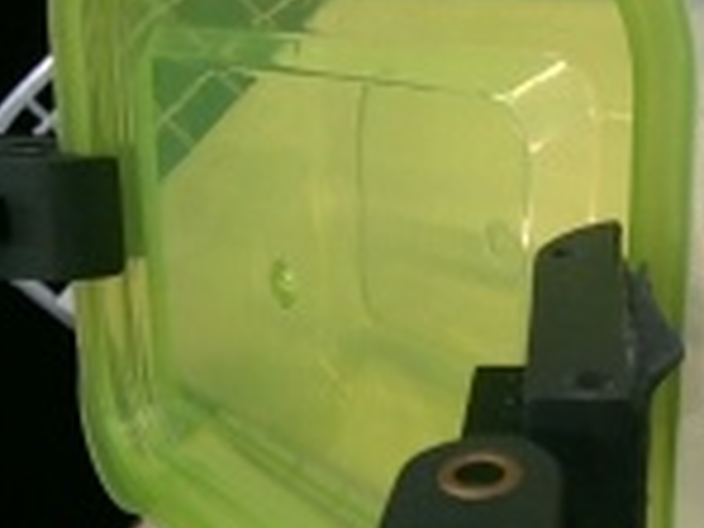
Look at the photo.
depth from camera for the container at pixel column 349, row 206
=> ~19.9 cm
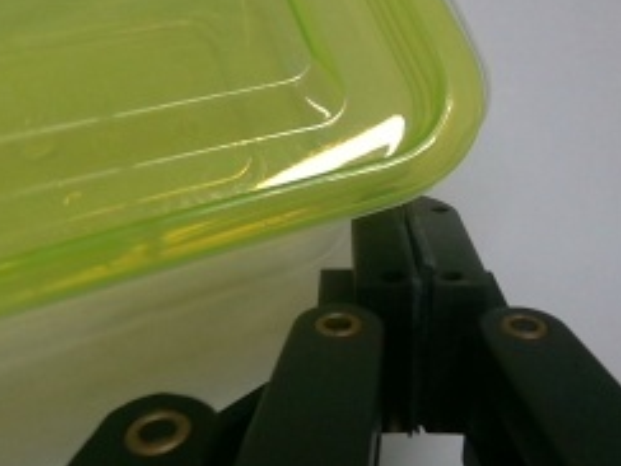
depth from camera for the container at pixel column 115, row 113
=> ~12.6 cm
